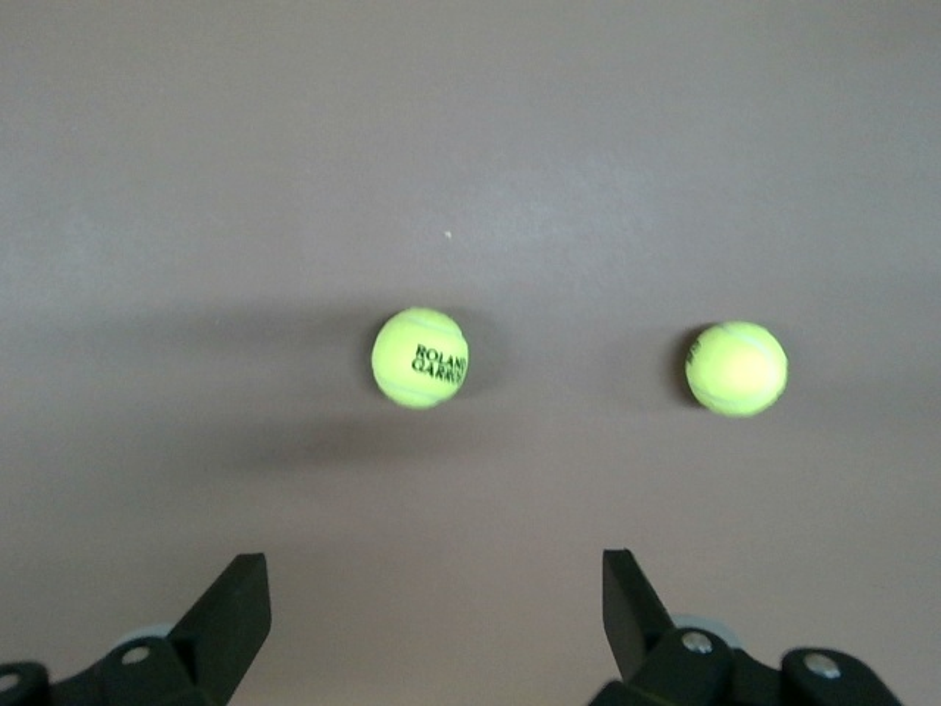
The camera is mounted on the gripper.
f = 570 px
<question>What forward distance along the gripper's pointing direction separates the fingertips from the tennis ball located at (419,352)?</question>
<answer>21.4cm</answer>
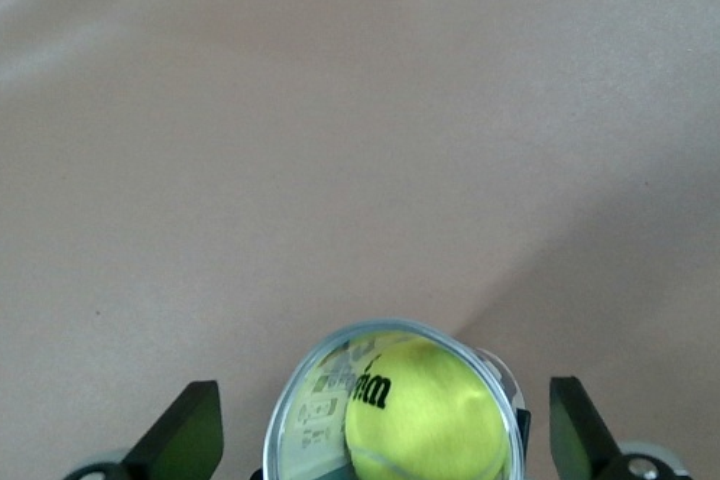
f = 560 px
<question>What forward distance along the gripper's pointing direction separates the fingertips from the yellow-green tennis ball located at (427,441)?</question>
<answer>0.7cm</answer>
